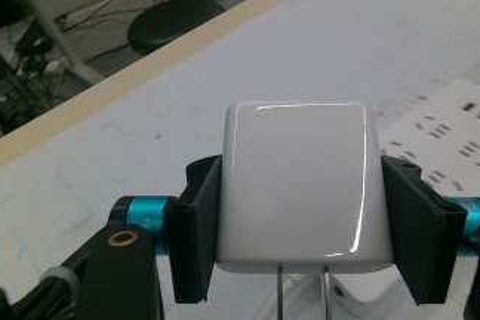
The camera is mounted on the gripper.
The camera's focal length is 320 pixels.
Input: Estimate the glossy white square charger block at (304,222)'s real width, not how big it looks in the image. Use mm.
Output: Somewhere near 47 millimeters.
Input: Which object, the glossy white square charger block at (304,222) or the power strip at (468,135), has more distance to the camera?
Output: I think the power strip.
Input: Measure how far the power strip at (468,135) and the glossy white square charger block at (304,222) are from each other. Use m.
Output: Around 0.216 meters.
